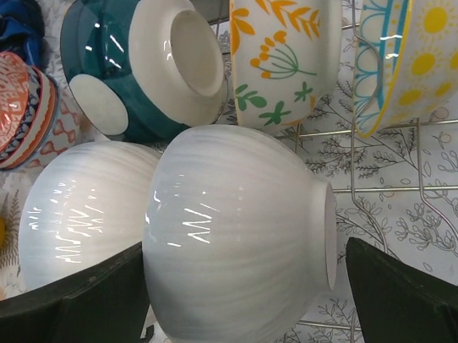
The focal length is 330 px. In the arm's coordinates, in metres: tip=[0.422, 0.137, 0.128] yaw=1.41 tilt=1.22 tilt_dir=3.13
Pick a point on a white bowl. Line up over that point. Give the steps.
White bowl: pixel (239, 241)
Where the gripper would land: (252, 245)
Error right in the image ≈ 0.006 m (measured in the arm's xy plane; from this camera angle, the point appears left of the landing spot)
Error up in the image ≈ -0.003 m
Image right, in the arm's axes = (cos(yaw), sin(yaw)) = (cos(1.41), sin(1.41)) = (0.160, 0.987)
Image up, in the arm's axes = (-sin(yaw), cos(yaw)) = (-0.987, 0.160)
Move = error right × image right + error up × image up = 0.006 × (0.160, 0.987) + (-0.003) × (-0.987, 0.160) = (0.004, 0.005) m
Target = tip + move = (0.422, 0.137) + (0.004, 0.005) = (0.426, 0.142) m
Distance to move = √(0.004² + 0.005²) = 0.006 m
Lined up to begin with (within 0.02 m)? 0.006 < 0.02, so yes
